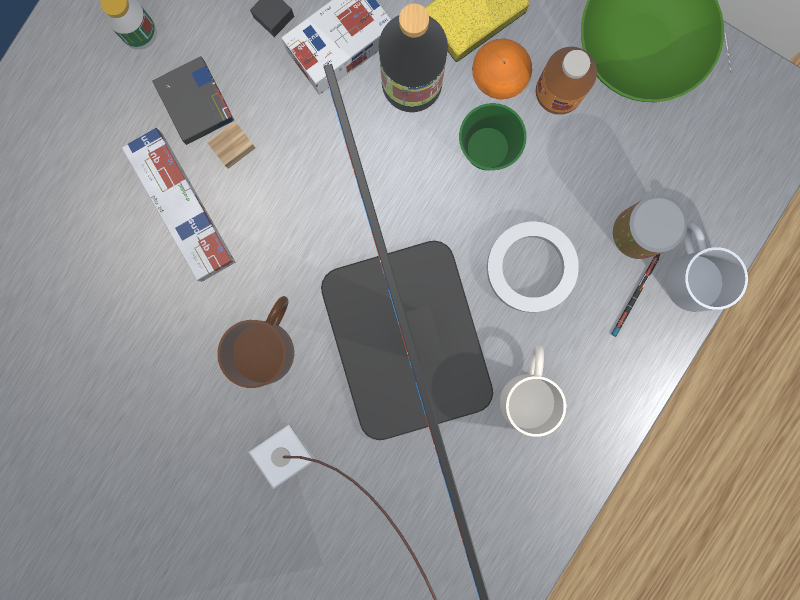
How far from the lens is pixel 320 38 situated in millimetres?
1450

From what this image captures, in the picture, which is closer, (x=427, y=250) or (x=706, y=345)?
(x=427, y=250)

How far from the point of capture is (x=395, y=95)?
144.0cm

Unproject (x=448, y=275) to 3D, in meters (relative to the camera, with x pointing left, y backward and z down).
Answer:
(-0.060, -1.500, -0.030)

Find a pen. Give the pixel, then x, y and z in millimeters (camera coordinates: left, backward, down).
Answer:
(635,295), at (-291, -1501, -6)

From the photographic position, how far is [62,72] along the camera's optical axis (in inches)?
59.83

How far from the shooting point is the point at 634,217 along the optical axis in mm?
1389

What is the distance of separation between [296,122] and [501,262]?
310mm

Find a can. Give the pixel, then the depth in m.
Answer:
[650, 227], 1.389 m

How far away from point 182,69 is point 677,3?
61.7 centimetres

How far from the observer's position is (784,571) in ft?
7.893

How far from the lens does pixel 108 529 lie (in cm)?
150.1

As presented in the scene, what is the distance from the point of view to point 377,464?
1.502 m

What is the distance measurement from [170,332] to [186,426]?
0.118 m

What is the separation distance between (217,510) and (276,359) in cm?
20.0

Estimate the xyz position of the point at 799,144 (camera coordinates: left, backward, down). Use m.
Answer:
(-0.498, -1.514, -0.194)

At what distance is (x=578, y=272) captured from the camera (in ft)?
4.952

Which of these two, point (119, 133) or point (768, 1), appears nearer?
point (119, 133)

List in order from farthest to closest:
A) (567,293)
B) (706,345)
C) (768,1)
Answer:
(706,345) > (768,1) > (567,293)
